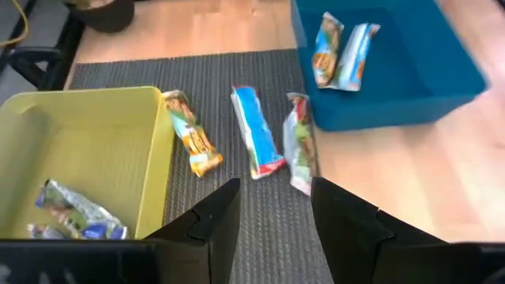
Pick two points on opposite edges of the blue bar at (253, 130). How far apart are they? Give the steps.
Actual span: about 3.5 cm
Endpoints: (241, 134), (268, 127)
Apparent span = sqrt((268 - 241)^2 + (134 - 127)^2) = 28 px
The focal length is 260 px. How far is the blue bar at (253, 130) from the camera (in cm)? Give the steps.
Depth = focal length * actual span / apparent span = 260 * 3.5 / 28 = 32.5 cm
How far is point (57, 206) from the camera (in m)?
0.27
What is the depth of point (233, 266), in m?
0.07
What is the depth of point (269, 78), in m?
0.38
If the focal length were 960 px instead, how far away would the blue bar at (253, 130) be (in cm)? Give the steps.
Depth = focal length * actual span / apparent span = 960 * 3.5 / 28 = 120.0 cm
